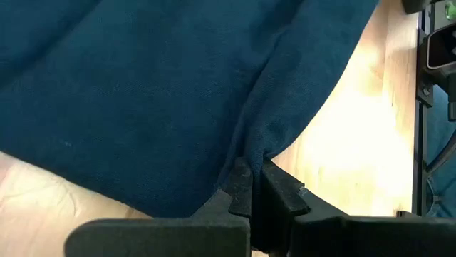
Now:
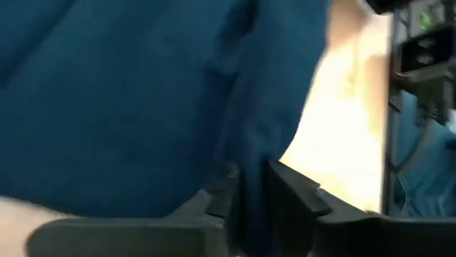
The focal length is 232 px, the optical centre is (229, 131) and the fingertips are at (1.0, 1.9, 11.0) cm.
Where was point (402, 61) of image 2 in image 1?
[429, 54]
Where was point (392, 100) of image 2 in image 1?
[422, 95]
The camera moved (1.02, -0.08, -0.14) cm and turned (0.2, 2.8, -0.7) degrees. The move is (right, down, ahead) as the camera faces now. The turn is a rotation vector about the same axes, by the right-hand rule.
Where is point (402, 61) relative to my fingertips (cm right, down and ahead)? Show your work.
Match in image 1: (429, 54)
Lens distortion: small
With the camera's turn undone = (429, 54) rotated by (-0.2, -2.8, 0.7) degrees = (411, 60)
Disparity in x = 411 - 402 = 9 px, too small to triangulate
Depth by eye ~ 21.3 cm
Right of the camera ~ 16.1 cm
Down from the camera ~ -6.5 cm
Offset = (right, down, depth) - fingertips = (16.1, -6.5, 21.3) - (1.0, 1.9, 11.0) = (15.1, -8.4, 10.3) cm
Would the fingertips close on that exact spot? no
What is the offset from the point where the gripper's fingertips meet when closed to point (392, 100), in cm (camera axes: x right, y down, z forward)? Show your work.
Match in image 1: (422, 95)
Lens distortion: small, but the point shifts too little to triangulate reliably
Depth by eye ~ 21.5 cm
Right of the camera ~ 15.3 cm
Down from the camera ~ -3.0 cm
Offset = (right, down, depth) - fingertips = (15.3, -3.0, 21.5) - (1.0, 1.9, 11.0) = (14.3, -4.9, 10.5) cm
Would the fingertips close on that exact spot? no
